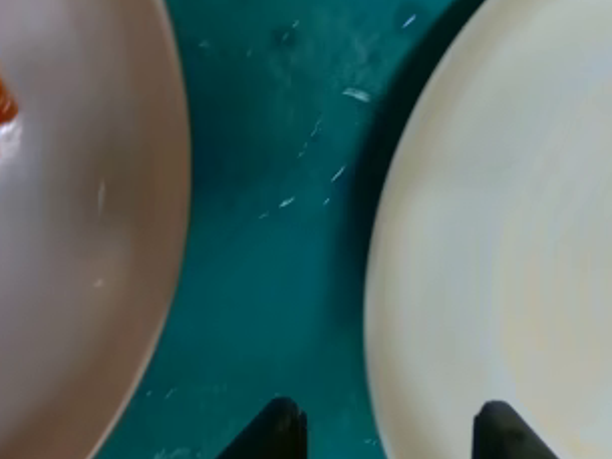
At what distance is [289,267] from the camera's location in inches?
5.88

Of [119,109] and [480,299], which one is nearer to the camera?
[119,109]

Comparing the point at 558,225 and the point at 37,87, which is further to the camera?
the point at 558,225

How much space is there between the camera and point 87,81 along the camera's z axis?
0.428 feet

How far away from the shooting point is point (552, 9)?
145mm

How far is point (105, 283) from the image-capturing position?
13.9 cm

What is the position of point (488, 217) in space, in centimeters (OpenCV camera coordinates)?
(4.4, -0.3, 15.1)

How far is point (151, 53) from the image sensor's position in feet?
0.431

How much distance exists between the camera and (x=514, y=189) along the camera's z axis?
151mm

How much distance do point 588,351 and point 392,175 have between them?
0.072 metres

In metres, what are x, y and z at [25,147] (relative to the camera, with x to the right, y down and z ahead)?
(-0.053, -0.016, 0.132)

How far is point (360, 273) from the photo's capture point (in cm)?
15.2

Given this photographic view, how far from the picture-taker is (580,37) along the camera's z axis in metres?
0.148

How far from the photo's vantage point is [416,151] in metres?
0.143

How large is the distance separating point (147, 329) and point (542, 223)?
94 mm

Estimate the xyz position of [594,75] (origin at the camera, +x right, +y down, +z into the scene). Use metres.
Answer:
(0.070, -0.038, 0.150)

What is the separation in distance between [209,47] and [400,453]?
9.8cm

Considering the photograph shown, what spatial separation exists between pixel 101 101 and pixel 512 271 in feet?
0.326

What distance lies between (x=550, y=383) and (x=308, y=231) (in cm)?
7.4
